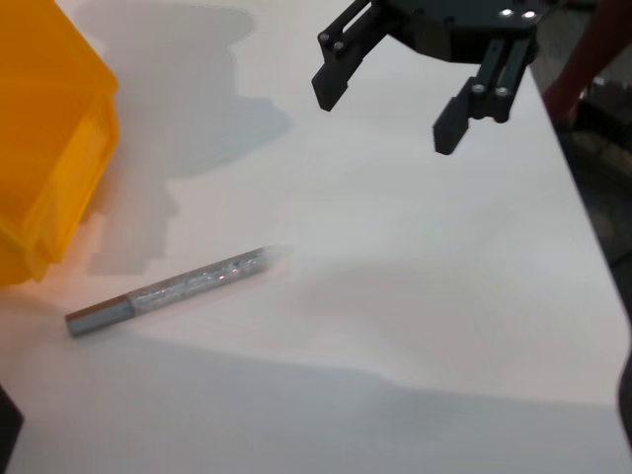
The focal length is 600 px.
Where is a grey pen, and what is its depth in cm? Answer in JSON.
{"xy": [159, 295], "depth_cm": 32.6}
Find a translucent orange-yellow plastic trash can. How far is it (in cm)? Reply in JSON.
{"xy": [57, 118], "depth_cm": 36.8}
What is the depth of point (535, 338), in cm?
33.5
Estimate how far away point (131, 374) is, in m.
0.31
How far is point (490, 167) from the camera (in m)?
0.43
